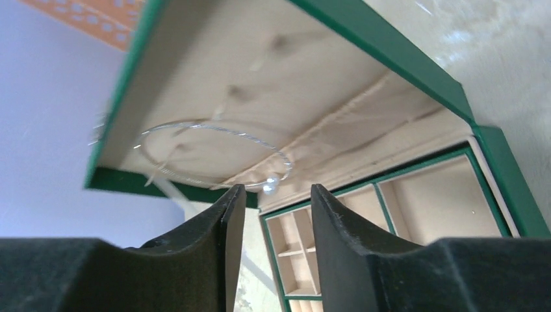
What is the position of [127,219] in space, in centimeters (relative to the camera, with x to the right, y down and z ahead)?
(-32.3, 12.3, 58.9)

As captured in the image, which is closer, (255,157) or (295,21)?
(295,21)

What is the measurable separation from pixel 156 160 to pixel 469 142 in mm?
217

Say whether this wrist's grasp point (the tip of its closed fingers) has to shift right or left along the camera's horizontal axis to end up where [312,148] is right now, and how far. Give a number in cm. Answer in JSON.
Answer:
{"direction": "right", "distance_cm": 2.5}

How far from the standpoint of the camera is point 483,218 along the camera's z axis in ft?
0.567

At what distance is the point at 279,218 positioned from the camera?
0.319 m

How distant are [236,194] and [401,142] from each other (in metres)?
0.126

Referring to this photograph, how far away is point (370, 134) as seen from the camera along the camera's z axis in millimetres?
197

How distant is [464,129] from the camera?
0.163 m

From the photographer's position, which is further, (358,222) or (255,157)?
(255,157)

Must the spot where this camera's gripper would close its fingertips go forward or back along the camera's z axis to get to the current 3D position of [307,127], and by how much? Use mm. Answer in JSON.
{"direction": "forward", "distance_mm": 39}

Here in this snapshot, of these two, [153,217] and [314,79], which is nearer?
[314,79]

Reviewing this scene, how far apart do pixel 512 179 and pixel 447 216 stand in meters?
0.043

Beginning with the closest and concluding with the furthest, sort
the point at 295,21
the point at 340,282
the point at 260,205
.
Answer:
the point at 340,282 → the point at 295,21 → the point at 260,205

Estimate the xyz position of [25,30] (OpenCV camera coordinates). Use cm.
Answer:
(-44.6, -22.8, 48.9)

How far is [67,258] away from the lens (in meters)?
0.032

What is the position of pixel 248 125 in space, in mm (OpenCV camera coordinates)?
(-21, -23, 184)

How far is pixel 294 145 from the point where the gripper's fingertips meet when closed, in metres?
0.063

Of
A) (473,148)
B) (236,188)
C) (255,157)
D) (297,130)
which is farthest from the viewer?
(255,157)

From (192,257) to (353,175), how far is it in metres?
0.179

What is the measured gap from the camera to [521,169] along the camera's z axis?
7.48 inches

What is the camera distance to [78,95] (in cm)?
53.5

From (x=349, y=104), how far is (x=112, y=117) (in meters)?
0.126

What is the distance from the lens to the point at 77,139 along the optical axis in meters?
0.535

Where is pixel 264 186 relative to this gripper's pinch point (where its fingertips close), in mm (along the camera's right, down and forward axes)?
(-13, 8, 112)

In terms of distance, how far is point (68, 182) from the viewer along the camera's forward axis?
525 mm

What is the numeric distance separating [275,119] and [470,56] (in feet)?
0.517
